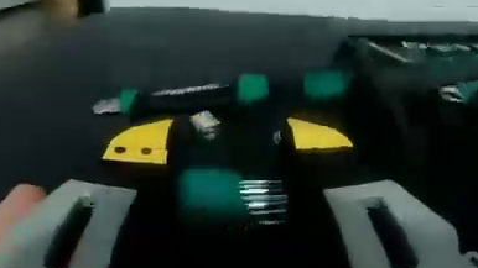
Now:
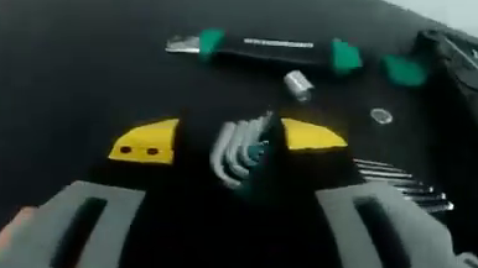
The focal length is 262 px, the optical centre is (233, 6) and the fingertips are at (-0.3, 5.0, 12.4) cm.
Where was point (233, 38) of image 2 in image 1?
[146, 94]
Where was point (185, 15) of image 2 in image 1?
[109, 78]
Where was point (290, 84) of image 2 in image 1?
[196, 124]
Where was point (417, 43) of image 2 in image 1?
[339, 51]
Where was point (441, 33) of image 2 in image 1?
[362, 37]
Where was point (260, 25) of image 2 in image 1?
[173, 76]
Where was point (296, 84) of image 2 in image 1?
[201, 123]
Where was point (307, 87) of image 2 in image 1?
[214, 123]
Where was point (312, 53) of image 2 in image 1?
[220, 92]
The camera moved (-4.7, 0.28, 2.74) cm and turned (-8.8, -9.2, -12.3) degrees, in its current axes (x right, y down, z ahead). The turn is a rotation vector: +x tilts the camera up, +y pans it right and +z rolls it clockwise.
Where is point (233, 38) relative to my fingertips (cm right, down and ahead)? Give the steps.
In image 1: (146, 94)
Lens distortion: too large to triangulate
Depth by eye ~ 18.8 cm
Right of the camera = (x - centre x) * depth / focal length = (233 - 233) * 18.8 / 262 = 0.0 cm
Down from the camera = (y - centre y) * depth / focal length = (38 - 6) * 18.8 / 262 = 2.3 cm
Offset = (right, down, depth) - fingertips = (0.0, 2.3, 18.8) - (-0.3, 5.0, 12.4) = (0.3, -2.7, 6.4) cm
Between the fingers? no
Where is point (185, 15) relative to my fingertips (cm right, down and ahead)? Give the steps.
In image 1: (109, 78)
Lens distortion: too large to triangulate
Depth by eye ~ 23.6 cm
Right of the camera = (x - centre x) * depth / focal length = (185 - 233) * 23.6 / 262 = -4.3 cm
Down from the camera = (y - centre y) * depth / focal length = (15 - 6) * 23.6 / 262 = 0.8 cm
Offset = (right, down, depth) - fingertips = (-4.3, 0.8, 23.6) - (-0.3, 5.0, 12.4) = (-4.0, -4.2, 11.2) cm
Between the fingers? no
